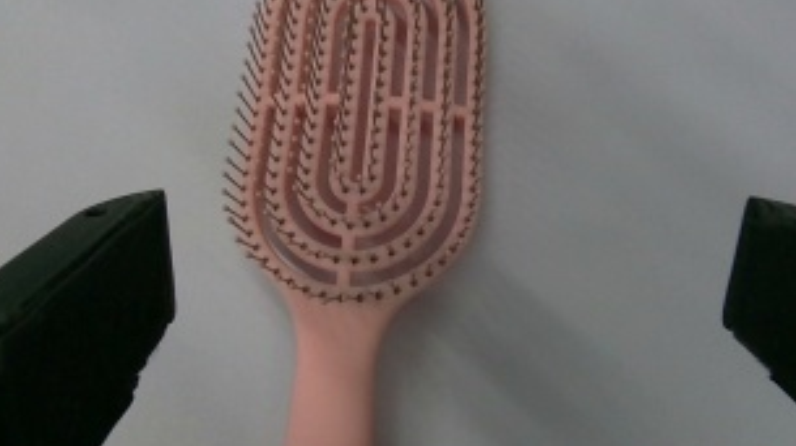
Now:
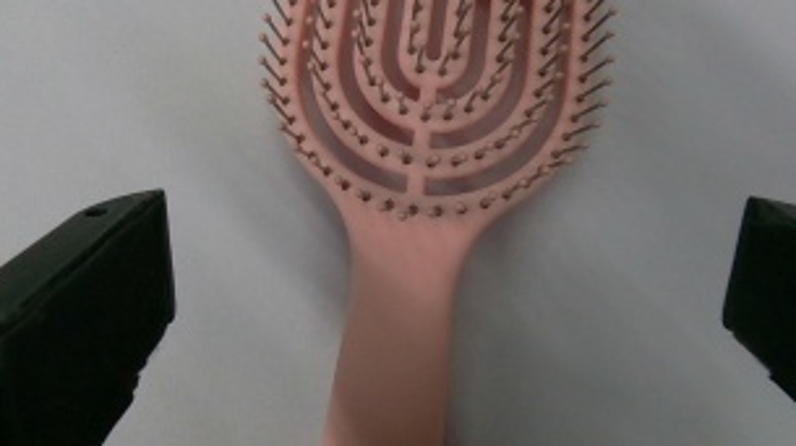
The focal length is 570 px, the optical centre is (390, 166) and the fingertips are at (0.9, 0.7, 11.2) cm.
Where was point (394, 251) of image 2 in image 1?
[328, 330]
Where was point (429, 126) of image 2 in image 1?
[353, 232]
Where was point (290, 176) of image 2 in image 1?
[251, 278]
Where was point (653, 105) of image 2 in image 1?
[530, 208]
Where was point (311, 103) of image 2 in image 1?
[264, 220]
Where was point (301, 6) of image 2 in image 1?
[257, 145]
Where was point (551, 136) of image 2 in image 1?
[450, 234]
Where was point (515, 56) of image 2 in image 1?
[417, 174]
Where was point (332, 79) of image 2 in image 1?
[280, 200]
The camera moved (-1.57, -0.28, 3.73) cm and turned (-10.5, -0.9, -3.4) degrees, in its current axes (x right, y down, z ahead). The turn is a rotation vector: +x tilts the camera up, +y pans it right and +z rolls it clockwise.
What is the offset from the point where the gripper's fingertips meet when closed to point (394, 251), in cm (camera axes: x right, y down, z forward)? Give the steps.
In image 1: (328, 330)
Lens distortion: small
With the camera's turn undone = (328, 330) rotated by (10.5, 0.9, 3.4) degrees = (333, 218)
Disparity in x = 333 − 394 = -61 px
Pixels from centre = 333 − 390 = -57 px
Depth = (focal length × move right − pixels from centre × move ahead) / disparity = (570 × (-1.57) − (-57) × 3.73) / (-61) = (-894.9 − (-212.61)) / (-61) = -682.29 / (-61) = 11.2 cm
Right of the camera = (x − centre x) × depth / focal length = (394 − 390) × 11.2 / 570 = 0.1 cm
Down from the camera = (y − centre y) × depth / focal length = (251 − 166) × 11.2 / 570 = 1.7 cm
Offset = (right, down, depth) − fingertips = (0.1, 1.7, 11.2) − (0.9, 0.7, 11.2) = (-0.8, 1.0, 0.0) cm
Between the fingers? yes
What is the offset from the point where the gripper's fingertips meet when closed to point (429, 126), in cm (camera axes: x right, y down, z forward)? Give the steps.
In image 1: (353, 232)
Lens distortion: small
With the camera's turn undone = (353, 232) rotated by (10.5, 0.9, 3.4) degrees = (361, 125)
Disparity in x = 361 − 429 = -68 px
Pixels from centre = 361 − 390 = -29 px
Depth = (focal length × move right − pixels from centre × move ahead) / disparity = (570 × (-1.57) − (-29) × 3.73) / (-68) = (-894.9 − (-108.17)) / (-68) = -786.73 / (-68) = 11.6 cm
Right of the camera = (x − centre x) × depth / focal length = (429 − 390) × 11.6 / 570 = 0.8 cm
Down from the camera = (y − centre y) × depth / focal length = (126 − 166) × 11.6 / 570 = -0.8 cm
Offset = (right, down, depth) − fingertips = (0.8, -0.8, 11.6) − (0.9, 0.7, 11.2) = (-0.1, -1.5, 0.4) cm
Between the fingers? maybe
